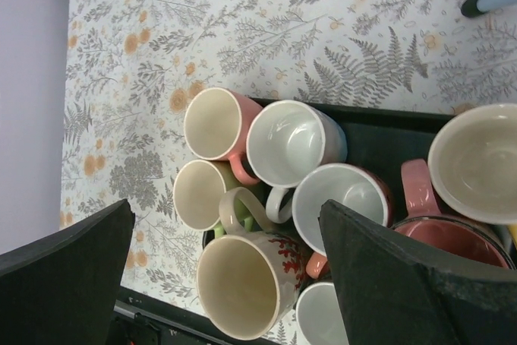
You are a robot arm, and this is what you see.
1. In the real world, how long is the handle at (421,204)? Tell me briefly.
Roughly 43 millimetres at its longest.
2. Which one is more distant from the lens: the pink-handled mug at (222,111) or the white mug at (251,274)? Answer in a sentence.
The pink-handled mug, it's more distant.
